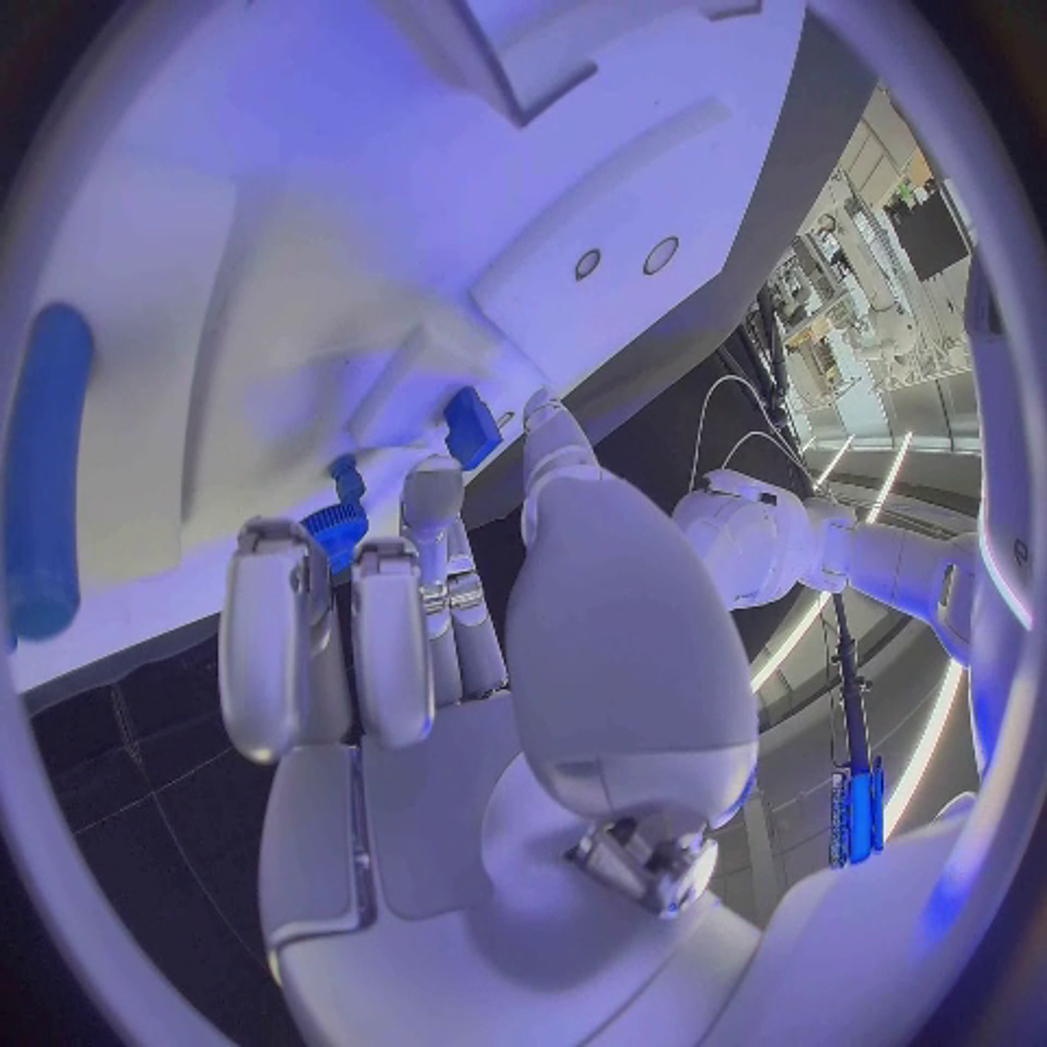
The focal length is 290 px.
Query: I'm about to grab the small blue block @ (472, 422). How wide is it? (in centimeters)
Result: ~2.3 centimeters
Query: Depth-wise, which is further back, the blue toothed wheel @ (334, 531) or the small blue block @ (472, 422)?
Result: The blue toothed wheel
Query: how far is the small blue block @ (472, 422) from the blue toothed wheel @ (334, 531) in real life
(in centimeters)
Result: ~9.7 centimeters
